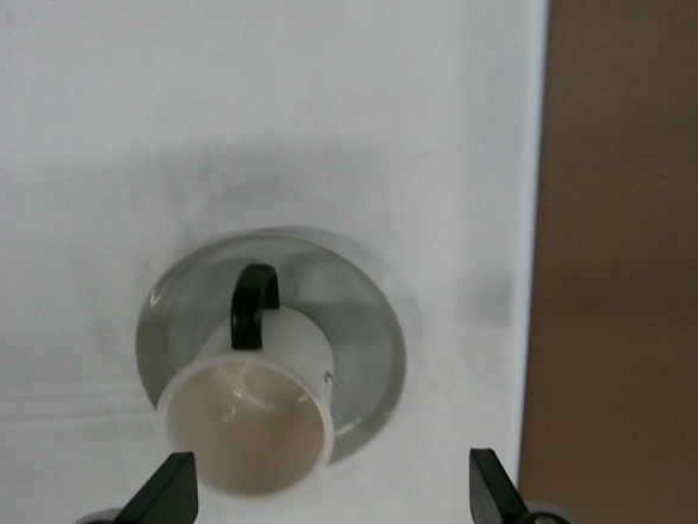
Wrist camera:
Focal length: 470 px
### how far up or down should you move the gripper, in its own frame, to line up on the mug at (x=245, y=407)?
4.0 cm down

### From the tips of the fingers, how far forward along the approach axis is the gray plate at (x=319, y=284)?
14.0 cm

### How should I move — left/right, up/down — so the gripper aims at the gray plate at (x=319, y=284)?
1.6 cm to the left and 4.7 cm up

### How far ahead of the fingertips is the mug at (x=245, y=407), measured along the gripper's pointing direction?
15.6 cm

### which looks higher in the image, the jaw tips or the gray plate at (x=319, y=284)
the gray plate at (x=319, y=284)

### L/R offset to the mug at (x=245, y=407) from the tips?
7.0 cm to the left

